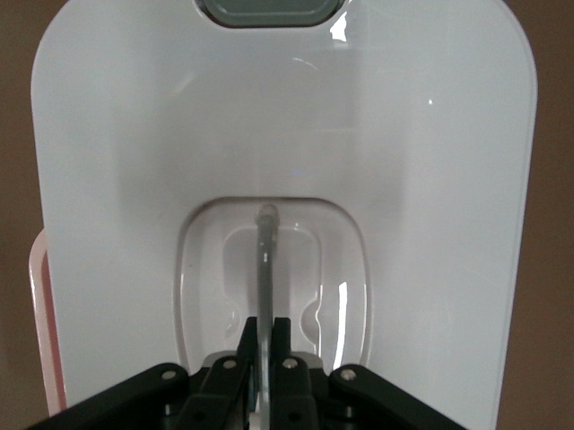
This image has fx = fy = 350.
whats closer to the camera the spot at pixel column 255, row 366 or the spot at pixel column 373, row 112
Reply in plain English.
Comparing the spot at pixel column 255, row 366 and the spot at pixel column 373, row 112, the smaller distance from the camera belongs to the spot at pixel column 255, row 366.
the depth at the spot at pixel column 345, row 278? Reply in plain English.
Along the camera's viewing axis, the spot at pixel column 345, row 278 is 17.0 cm out.
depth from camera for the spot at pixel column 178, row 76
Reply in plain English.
The spot at pixel column 178, row 76 lies at roughly 15.3 cm from the camera.
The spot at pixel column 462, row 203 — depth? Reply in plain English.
The distance between the camera and the spot at pixel column 462, row 203 comes out to 15.8 cm.
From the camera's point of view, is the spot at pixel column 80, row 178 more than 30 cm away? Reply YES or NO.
NO
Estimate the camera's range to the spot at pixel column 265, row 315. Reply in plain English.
The depth of the spot at pixel column 265, row 315 is 14.9 cm.
